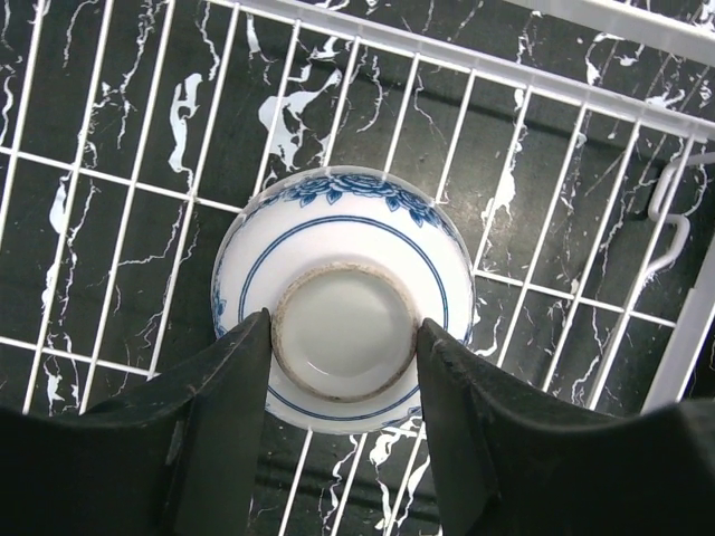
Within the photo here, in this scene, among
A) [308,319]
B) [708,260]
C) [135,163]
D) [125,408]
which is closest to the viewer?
[125,408]

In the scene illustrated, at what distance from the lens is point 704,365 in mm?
256

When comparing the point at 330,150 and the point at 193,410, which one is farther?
the point at 330,150

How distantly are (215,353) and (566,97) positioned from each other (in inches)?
7.14

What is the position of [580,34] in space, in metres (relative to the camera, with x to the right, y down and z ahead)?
(0.124, -0.127, 0.231)

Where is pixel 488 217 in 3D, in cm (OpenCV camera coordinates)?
(7.7, -3.0, 24.2)

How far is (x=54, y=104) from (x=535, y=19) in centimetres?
25.8

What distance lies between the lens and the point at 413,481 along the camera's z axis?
261 mm

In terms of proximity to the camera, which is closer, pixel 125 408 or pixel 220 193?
pixel 125 408

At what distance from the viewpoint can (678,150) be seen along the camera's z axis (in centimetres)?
24.0

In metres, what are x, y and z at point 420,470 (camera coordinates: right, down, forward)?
(0.042, 0.119, 0.260)

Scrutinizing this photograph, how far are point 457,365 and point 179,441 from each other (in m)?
0.060

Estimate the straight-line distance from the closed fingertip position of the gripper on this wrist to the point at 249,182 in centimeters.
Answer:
12.1

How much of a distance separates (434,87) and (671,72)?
0.429 feet

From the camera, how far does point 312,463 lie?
25.8cm

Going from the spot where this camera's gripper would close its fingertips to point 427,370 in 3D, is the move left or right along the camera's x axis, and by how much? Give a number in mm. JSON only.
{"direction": "right", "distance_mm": 25}

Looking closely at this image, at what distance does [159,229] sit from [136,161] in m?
0.038

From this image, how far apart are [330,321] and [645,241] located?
208 millimetres

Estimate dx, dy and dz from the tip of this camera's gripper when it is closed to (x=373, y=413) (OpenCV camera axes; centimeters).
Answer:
(1.1, 3.2, 0.8)

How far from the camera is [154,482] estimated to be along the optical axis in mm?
62

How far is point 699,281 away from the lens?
0.205 meters

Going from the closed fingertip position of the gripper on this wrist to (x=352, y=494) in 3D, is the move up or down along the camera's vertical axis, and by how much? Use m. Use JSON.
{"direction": "down", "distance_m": 0.115}

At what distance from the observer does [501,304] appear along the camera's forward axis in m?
0.249

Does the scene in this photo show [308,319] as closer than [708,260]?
Yes

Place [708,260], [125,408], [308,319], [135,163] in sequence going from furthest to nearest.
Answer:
[135,163] > [708,260] > [308,319] > [125,408]

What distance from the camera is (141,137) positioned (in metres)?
0.230

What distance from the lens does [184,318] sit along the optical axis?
0.801ft
